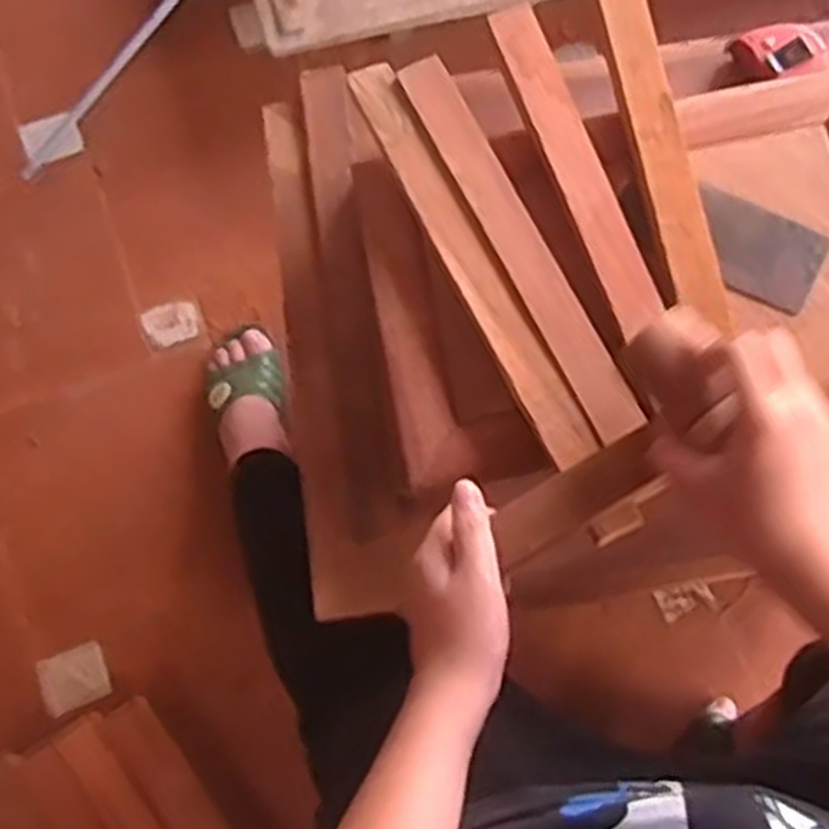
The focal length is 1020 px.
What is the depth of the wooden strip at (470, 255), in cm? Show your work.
Opposite edges: (359, 70), (579, 461)
Real size ≈ 28.8 cm
Size in the image = √((579 - 359)² + (461 - 70)²) = 449 px
Depth = focal length × real size / size in the image = 1020 × 28.8 / 449 = 65.4 cm
